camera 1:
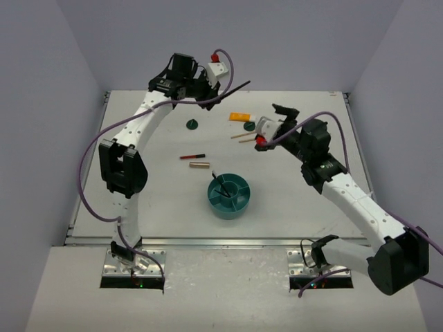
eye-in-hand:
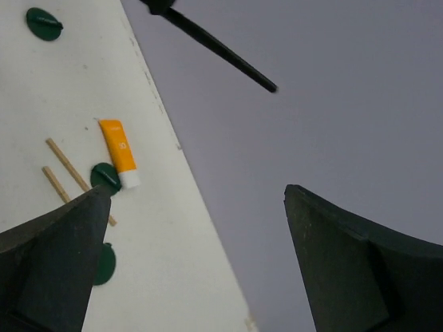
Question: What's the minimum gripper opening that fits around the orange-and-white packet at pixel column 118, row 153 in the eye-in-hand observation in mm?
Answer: 33 mm.

